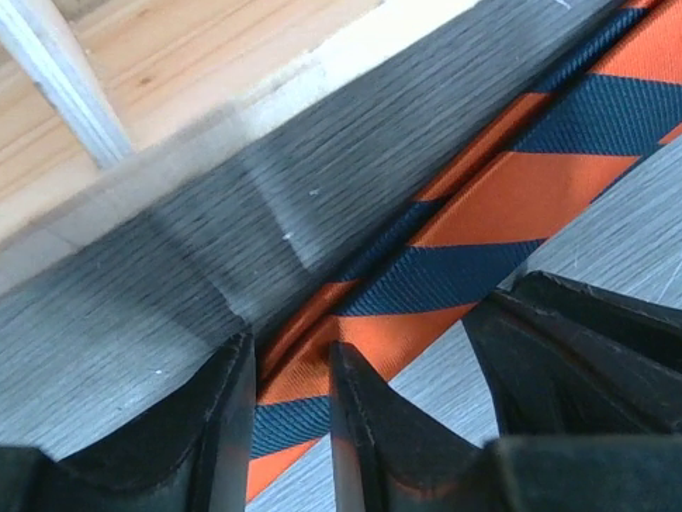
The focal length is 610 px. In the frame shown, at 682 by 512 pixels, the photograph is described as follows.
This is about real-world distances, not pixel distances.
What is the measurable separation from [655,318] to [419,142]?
70 millimetres

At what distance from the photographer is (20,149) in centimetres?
6.4

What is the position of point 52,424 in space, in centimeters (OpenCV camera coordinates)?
(-6.6, 3.8, 13.3)

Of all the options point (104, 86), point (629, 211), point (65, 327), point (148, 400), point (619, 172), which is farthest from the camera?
point (629, 211)

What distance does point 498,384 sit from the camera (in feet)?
0.552

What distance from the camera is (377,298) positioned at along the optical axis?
14.9cm

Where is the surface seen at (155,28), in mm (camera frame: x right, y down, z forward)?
(-23, -28, 74)

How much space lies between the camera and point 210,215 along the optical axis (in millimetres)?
122

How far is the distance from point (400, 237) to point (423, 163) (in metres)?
0.018

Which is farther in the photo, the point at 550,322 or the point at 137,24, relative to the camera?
the point at 550,322

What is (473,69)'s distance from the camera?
0.435ft

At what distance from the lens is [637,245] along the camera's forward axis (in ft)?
0.681

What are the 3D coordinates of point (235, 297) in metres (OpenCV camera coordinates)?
(-0.024, 0.010, 0.137)

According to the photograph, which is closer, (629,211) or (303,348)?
(303,348)

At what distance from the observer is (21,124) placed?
0.069 m

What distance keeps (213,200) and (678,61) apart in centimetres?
11.5

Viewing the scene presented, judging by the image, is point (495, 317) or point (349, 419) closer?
point (349, 419)

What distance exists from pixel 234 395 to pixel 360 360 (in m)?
0.029

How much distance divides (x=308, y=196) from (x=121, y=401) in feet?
0.215

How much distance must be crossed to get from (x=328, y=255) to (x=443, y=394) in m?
0.087

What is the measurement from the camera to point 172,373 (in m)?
0.142

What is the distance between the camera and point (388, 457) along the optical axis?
71 mm

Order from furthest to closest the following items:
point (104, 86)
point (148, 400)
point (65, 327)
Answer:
point (148, 400), point (65, 327), point (104, 86)
